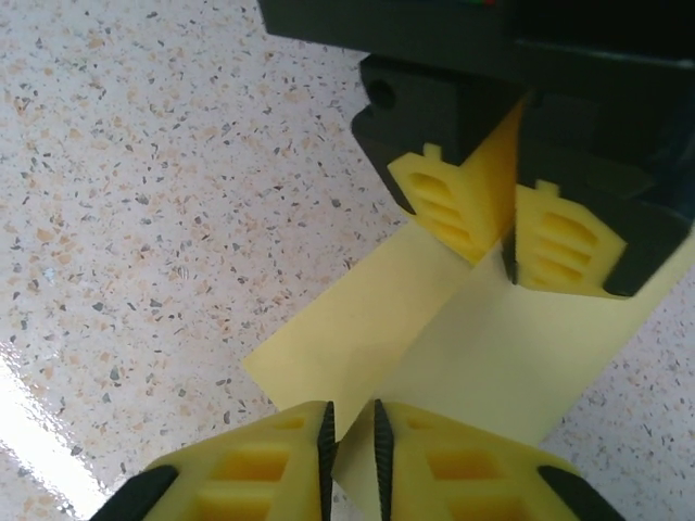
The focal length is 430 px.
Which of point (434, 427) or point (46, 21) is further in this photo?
point (46, 21)

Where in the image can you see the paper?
[489, 359]

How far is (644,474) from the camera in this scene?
0.561ft

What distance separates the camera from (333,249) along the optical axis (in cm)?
16.3

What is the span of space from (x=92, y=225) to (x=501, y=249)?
0.134m

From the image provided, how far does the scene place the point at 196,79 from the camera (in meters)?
0.165

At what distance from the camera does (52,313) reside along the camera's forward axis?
0.453 ft

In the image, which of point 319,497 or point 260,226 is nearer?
point 319,497

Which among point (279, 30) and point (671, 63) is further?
point (279, 30)

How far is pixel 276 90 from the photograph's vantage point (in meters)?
0.172

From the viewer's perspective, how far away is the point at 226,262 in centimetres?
15.3

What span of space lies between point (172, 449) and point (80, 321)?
52 mm

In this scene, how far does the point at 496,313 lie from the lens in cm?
12.7

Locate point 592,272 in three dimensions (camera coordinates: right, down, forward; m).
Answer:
(0.050, 0.002, 0.087)

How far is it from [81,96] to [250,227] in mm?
78

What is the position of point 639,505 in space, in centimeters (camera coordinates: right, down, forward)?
(11.6, 9.6, 16.8)

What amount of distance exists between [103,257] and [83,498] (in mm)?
76

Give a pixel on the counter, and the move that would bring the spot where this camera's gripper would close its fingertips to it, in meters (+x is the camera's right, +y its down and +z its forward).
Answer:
(163, 163), offset (-0.070, -0.072, 0.063)

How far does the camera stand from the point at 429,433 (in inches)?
2.87
